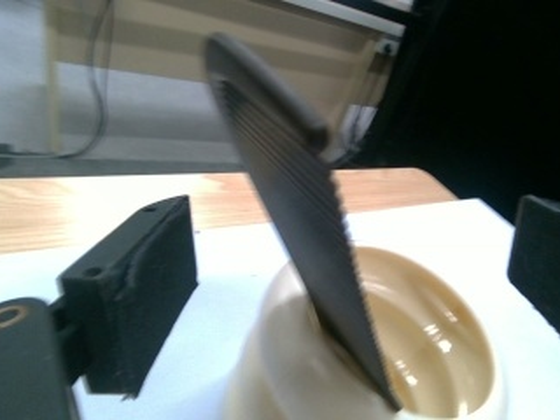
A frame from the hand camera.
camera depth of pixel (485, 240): 42 centimetres.
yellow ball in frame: No.
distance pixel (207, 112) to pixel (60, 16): 90 centimetres.
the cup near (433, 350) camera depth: 17 centimetres.
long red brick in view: No.
